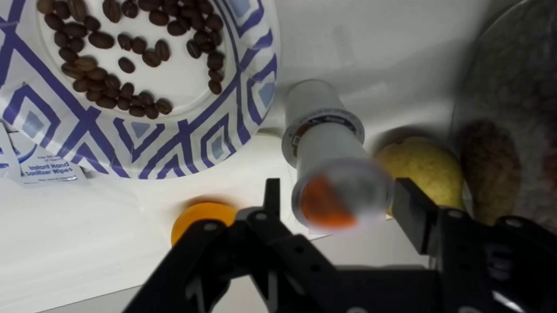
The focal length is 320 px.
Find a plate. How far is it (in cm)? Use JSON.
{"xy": [126, 146], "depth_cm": 20.5}
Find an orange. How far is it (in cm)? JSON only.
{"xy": [203, 211], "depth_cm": 25.9}
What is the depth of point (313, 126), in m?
0.180
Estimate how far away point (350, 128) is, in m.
0.182
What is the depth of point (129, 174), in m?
0.203
